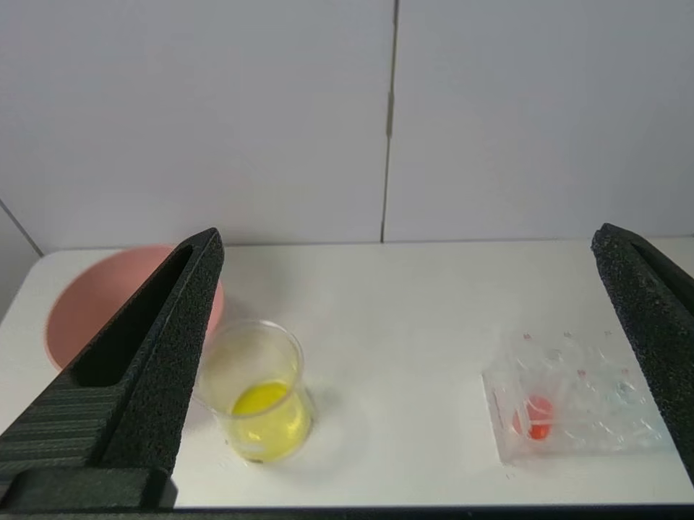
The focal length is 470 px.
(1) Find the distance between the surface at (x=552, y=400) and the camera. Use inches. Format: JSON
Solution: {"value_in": 16.8}
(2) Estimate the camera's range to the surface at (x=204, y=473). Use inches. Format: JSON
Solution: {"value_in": 16.1}
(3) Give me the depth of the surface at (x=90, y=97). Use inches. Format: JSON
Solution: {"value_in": 16.1}
